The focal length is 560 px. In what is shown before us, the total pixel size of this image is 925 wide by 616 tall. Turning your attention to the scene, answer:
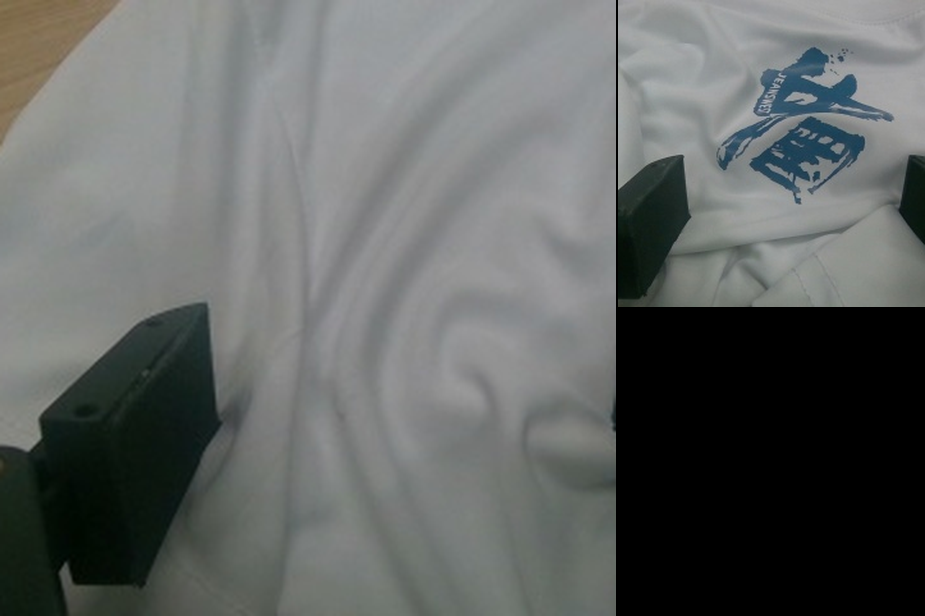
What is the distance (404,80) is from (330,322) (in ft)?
0.211

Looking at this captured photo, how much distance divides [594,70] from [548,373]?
0.264 feet

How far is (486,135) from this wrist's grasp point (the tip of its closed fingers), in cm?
4.9

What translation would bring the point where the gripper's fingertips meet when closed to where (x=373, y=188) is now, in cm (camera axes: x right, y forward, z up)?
(-0.8, 0.2, 3.2)

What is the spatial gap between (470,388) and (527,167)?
0.051 metres

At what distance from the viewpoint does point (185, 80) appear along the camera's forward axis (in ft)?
0.420

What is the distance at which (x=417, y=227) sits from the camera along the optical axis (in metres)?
0.108

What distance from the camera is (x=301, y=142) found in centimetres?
12.1

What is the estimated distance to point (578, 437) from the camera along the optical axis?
3.51 inches

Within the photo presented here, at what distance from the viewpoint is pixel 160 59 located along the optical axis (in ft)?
0.434

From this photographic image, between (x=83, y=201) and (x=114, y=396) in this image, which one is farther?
(x=83, y=201)

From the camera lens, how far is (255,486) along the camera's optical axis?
3.57 inches

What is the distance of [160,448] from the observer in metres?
0.076

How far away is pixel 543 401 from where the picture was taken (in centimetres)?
9.2

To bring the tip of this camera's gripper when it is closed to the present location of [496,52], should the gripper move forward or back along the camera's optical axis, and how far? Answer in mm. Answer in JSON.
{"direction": "forward", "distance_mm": 18}

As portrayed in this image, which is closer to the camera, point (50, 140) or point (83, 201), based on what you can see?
point (83, 201)

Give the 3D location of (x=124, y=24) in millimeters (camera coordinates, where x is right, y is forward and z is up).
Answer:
(-48, 151, 74)

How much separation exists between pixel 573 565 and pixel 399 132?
3.54 inches

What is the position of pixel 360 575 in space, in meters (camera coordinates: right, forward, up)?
(0.008, 0.086, -0.042)

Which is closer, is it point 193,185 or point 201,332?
point 201,332

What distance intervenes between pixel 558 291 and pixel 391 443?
4.2cm

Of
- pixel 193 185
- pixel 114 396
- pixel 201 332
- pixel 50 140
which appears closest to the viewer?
pixel 114 396

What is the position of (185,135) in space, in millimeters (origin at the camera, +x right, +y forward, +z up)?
(-25, 121, 37)

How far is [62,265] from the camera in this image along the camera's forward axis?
109 mm

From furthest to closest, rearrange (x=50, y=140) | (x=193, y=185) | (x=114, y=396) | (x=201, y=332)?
(x=50, y=140) > (x=193, y=185) > (x=201, y=332) > (x=114, y=396)

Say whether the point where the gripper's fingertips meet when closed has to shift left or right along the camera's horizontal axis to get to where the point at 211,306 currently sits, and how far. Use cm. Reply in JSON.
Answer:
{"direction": "left", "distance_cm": 3.9}
